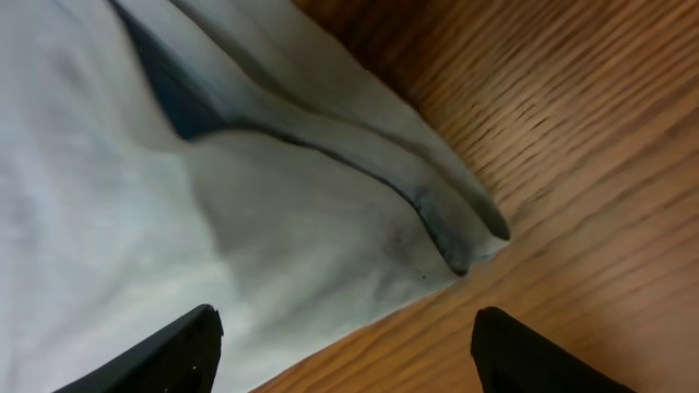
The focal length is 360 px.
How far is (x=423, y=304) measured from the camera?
0.449 ft

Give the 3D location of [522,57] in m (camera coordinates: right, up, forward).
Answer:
(0.042, 0.033, 0.084)

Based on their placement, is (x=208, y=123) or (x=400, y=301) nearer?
(x=208, y=123)

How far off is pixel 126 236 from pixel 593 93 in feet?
0.485

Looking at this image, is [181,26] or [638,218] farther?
[638,218]

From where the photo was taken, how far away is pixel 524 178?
0.103 meters

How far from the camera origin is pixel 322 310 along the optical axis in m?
0.138

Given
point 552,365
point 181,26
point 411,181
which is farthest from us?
point 411,181

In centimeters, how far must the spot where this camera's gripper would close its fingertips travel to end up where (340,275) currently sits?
3.1

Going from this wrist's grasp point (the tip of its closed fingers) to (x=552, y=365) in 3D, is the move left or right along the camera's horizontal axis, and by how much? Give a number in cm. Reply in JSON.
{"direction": "right", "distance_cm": 3.7}

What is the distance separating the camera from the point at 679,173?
0.326 ft

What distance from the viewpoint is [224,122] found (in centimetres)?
9.7

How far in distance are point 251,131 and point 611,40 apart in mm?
91

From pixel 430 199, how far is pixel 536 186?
31 mm

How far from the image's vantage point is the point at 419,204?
0.109 meters

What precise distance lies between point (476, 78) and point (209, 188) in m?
0.082

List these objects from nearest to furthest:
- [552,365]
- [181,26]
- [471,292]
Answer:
[552,365], [181,26], [471,292]

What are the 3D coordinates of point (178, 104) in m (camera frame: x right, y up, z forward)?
(-0.045, 0.024, 0.095)

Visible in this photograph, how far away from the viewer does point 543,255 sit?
0.120 m

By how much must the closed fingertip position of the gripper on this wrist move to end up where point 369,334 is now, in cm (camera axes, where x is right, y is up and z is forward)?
(1.0, -2.4, 5.5)

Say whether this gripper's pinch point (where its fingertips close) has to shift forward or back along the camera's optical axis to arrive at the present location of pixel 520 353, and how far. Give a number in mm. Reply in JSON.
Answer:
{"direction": "back", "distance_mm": 24}

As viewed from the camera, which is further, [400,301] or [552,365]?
[400,301]

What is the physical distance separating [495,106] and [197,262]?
11.0 cm

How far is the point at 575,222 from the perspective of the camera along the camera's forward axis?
111 millimetres

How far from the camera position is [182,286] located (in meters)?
0.136

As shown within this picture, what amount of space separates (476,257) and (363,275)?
0.039 m

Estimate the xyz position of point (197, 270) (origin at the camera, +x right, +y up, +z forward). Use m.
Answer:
(-0.055, -0.028, 0.130)
